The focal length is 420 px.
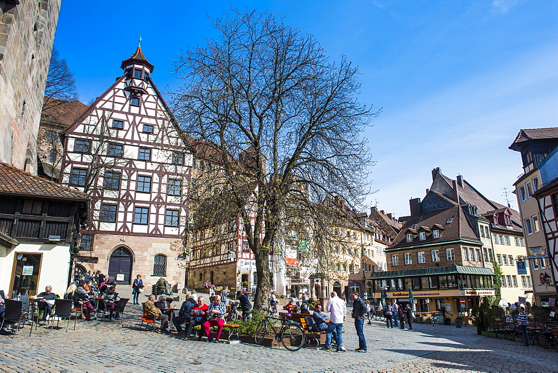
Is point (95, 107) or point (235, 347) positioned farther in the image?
point (95, 107)

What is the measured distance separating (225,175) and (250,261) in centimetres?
1787

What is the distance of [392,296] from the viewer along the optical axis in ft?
156

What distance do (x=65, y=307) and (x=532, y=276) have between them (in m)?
34.2

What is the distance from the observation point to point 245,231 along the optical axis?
1527 centimetres

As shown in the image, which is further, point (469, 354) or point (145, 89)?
point (145, 89)

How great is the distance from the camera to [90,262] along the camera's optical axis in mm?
29516

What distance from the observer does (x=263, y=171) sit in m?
15.5

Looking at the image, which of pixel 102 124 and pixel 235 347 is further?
pixel 102 124

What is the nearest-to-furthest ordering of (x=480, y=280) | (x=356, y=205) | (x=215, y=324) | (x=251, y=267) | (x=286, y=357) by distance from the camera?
(x=286, y=357) < (x=215, y=324) < (x=356, y=205) < (x=251, y=267) < (x=480, y=280)

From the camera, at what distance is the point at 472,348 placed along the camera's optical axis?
15.2 metres

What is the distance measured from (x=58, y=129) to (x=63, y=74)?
46.1 ft

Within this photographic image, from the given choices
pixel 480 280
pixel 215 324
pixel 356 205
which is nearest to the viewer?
pixel 215 324

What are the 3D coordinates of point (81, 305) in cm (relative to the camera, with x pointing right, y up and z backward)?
(-692, -416, -1473)

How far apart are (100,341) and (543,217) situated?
2765 centimetres

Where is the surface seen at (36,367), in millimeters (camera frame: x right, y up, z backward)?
(-3975, -2964, -6902)

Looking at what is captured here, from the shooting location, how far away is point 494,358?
40.5 feet

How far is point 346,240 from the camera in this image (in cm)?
1574

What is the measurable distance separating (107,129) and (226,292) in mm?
15589

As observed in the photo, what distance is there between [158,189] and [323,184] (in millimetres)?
20824

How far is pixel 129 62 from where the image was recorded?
36000 mm

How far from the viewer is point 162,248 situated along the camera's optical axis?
32156 millimetres

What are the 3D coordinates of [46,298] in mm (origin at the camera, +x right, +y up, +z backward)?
(-7207, -3470, -13023)
